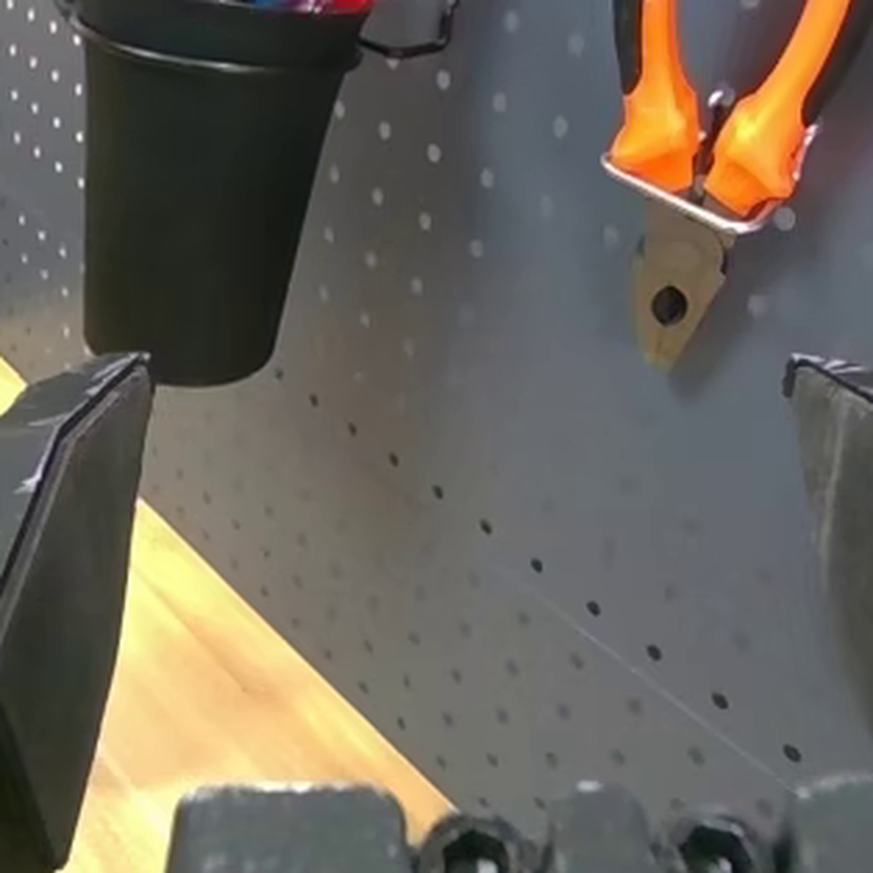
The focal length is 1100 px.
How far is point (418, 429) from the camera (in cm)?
39.9
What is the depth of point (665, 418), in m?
0.314
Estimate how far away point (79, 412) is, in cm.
10.5
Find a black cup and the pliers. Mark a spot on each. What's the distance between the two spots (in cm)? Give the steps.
Black cup: at (209, 93), depth ≈ 29.1 cm
Pliers: at (715, 179), depth ≈ 26.0 cm
Gap across the image ≈ 12.8 cm
Depth gap = 29.1 − 26.0 = 3.1 cm
Straight-line distance = √(gap across the image² + depth gap²) = √(12.8² + 3.1²) = 13.2 cm
